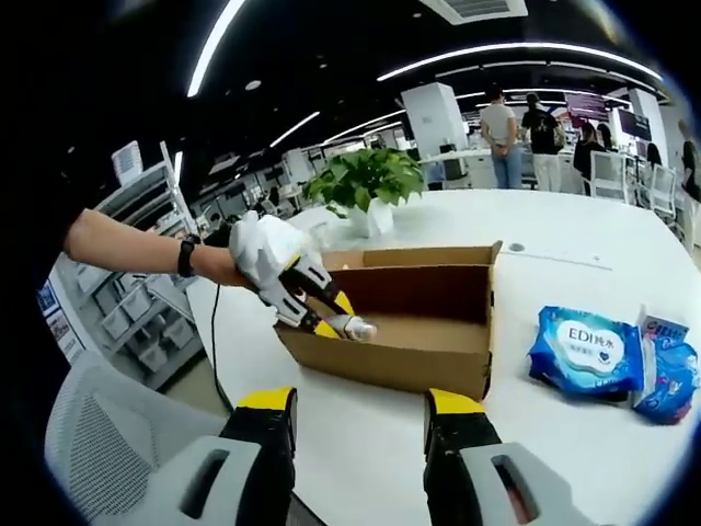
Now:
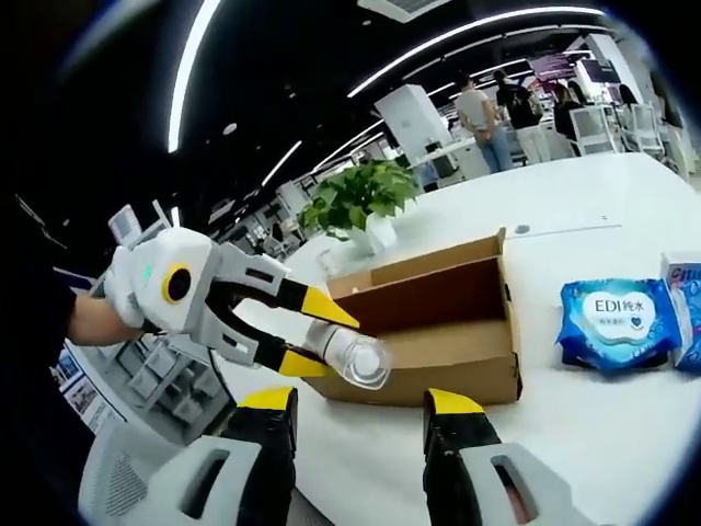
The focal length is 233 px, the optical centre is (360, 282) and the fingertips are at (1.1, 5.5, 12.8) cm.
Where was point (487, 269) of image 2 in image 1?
[477, 275]
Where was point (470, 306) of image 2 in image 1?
[454, 303]
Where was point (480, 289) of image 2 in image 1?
[466, 292]
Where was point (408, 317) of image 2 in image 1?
[392, 302]
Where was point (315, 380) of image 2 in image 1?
[292, 345]
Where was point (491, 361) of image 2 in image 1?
[466, 356]
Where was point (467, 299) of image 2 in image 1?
[452, 297]
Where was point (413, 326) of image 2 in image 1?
[397, 310]
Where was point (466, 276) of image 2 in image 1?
[455, 277]
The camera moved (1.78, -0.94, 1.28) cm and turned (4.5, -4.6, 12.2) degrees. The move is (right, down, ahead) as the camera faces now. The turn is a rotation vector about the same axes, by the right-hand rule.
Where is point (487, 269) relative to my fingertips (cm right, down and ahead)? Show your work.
Same point in image 1: (477, 275)
Lens distortion: too large to triangulate
Estimated depth ≈ 27.0 cm
Right of the camera ≈ 16.7 cm
Down from the camera ≈ -1.7 cm
Offset = (right, down, depth) - fingertips = (16.7, -1.7, 27.0) - (1.1, 5.5, 12.8) = (15.6, -7.2, 14.2) cm
If I closed now, would that point be between the fingertips? no
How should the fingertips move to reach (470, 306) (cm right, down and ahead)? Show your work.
Same point in image 1: (454, 303)
Lens distortion: too large to triangulate
Estimated depth ≈ 31.3 cm
Right of the camera ≈ 16.2 cm
Down from the camera ≈ 3.5 cm
Offset = (right, down, depth) - fingertips = (16.2, 3.5, 31.3) - (1.1, 5.5, 12.8) = (15.1, -2.0, 18.5) cm
If I closed now, would that point be between the fingertips? no
